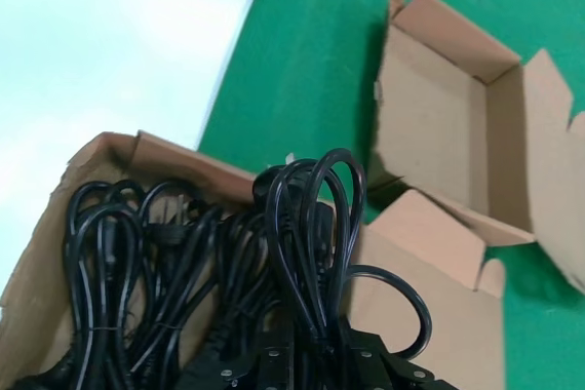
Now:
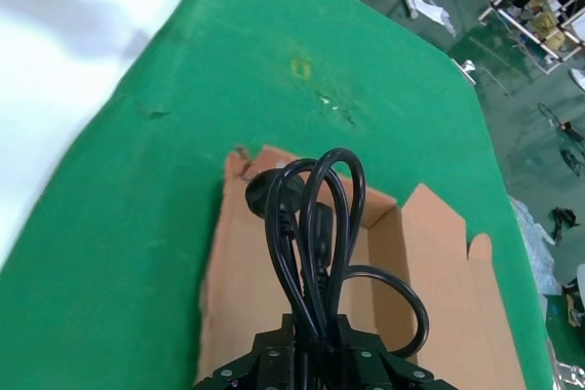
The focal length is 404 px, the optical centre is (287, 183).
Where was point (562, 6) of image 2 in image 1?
out of view
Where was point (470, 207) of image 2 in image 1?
[576, 90]
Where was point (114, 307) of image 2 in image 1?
[307, 95]
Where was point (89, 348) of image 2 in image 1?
[294, 117]
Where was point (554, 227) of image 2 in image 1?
out of view
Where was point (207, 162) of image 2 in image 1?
[364, 5]
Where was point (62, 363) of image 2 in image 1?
[278, 122]
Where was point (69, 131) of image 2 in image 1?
out of view
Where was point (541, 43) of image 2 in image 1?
out of view
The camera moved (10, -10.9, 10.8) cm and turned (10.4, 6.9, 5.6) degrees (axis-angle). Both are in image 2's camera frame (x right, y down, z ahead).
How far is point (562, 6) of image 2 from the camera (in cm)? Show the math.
In image 1: out of view, so can't triangulate
Depth by eye ≈ 404.7 cm
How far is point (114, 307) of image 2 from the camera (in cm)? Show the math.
In image 1: (307, 95)
Lens distortion: small
Corrected for the turn = (307, 95) rotated by (-10.4, -6.9, -5.6) degrees = (253, 170)
Disparity in x = 253 - 114 = 139 px
Pixels from centre = 253 - 287 = -34 px
Depth = (focal length * move right - pixels from centre * move ahead) / disparity = (404 * 10 - (-34) * 10.8) / 139 = (4040 - (-367.2)) / 139 = 4407.2 / 139 = 31.7 cm
